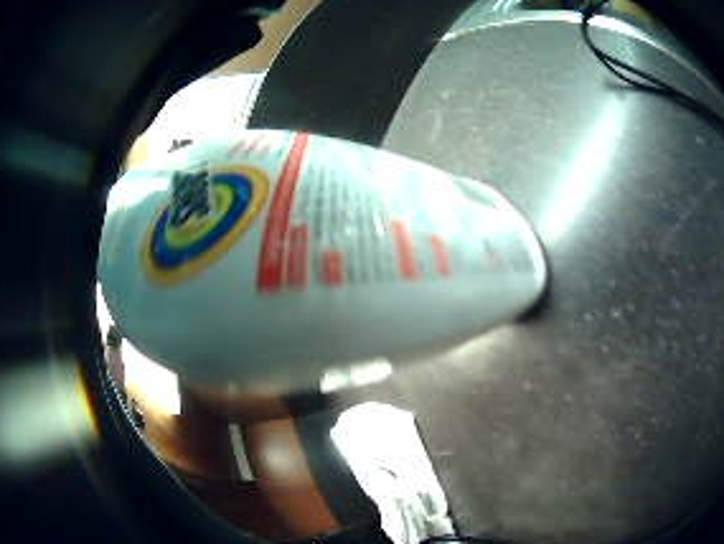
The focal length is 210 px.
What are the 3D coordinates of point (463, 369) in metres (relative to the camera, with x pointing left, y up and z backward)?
(-0.077, -0.080, -0.140)

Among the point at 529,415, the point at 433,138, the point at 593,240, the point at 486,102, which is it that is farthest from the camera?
the point at 433,138

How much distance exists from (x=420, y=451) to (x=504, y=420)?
0.131 metres

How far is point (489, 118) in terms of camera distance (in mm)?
119

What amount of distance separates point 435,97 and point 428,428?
379 millimetres

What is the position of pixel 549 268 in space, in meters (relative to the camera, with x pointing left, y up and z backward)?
(-0.105, 0.003, -0.084)

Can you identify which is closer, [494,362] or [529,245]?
[529,245]

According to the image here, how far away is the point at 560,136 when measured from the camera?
6.8 centimetres

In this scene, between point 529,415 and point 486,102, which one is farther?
point 486,102

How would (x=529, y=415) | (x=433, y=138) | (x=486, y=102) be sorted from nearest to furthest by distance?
(x=529, y=415), (x=486, y=102), (x=433, y=138)

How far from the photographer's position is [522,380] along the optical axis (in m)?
0.093

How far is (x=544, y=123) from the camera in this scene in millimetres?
76

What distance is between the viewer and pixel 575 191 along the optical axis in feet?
0.218

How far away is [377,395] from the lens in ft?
0.896

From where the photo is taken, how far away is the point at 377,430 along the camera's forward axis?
0.264 metres

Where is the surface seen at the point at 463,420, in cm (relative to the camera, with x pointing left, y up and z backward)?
(-7.8, -13.0, -13.3)

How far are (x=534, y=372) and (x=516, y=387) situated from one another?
0.018 metres

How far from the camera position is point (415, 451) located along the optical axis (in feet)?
0.602

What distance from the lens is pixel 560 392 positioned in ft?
0.220

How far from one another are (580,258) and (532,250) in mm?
30

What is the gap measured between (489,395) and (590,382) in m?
0.077

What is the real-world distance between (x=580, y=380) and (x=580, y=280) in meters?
0.059
